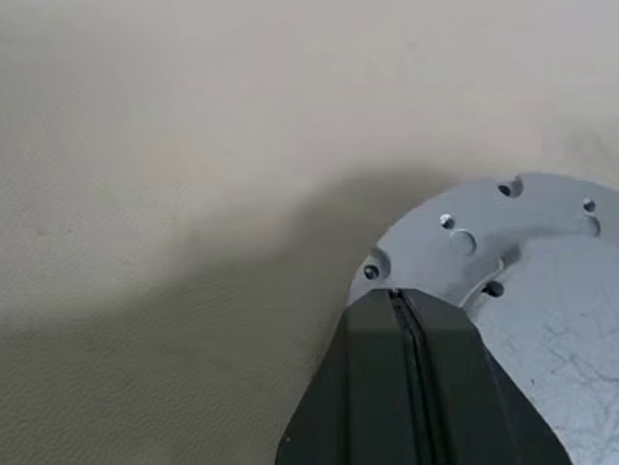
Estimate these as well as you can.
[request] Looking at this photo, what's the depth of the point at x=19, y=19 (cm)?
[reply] About 12.8 cm.
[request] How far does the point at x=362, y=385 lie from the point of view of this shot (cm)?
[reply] About 6.7 cm.
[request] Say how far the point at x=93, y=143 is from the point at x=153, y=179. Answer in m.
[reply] About 0.013 m.
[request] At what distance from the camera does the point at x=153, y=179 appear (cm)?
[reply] About 12.6 cm.
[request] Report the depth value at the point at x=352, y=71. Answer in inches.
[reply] About 6.6 in.
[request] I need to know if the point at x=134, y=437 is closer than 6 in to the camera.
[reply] Yes.
